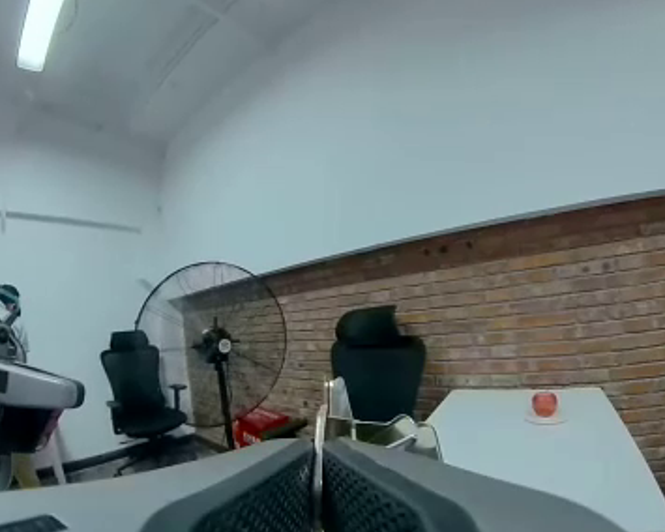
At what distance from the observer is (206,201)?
228.2cm

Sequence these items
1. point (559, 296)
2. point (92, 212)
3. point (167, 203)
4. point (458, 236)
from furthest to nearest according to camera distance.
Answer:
1. point (167, 203)
2. point (92, 212)
3. point (458, 236)
4. point (559, 296)

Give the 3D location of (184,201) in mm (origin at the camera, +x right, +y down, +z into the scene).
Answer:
(-1410, -655, 2551)

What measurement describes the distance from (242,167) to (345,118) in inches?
34.98

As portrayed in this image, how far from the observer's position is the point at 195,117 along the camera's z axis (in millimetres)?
2626

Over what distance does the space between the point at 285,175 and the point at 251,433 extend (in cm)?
166.2

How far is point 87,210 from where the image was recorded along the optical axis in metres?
2.252

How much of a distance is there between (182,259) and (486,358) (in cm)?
250.9

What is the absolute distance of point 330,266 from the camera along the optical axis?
1.643 meters

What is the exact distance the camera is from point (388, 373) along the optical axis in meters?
1.196

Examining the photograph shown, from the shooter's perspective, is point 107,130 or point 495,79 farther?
point 107,130

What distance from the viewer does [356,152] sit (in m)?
1.446

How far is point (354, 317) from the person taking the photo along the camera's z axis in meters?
1.360

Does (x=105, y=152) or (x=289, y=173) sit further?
(x=105, y=152)

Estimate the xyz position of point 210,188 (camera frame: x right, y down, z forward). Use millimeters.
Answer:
(-1005, -672, 2263)

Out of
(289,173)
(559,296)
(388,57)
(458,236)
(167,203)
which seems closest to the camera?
(559,296)

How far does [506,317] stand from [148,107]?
342.8cm

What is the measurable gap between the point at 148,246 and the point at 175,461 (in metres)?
2.193

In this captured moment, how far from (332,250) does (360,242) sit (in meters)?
0.167

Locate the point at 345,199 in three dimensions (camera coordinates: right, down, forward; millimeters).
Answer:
(68, -340, 1457)

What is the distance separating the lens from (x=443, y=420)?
2.738ft

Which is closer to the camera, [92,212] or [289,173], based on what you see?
[289,173]

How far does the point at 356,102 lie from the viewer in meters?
1.474
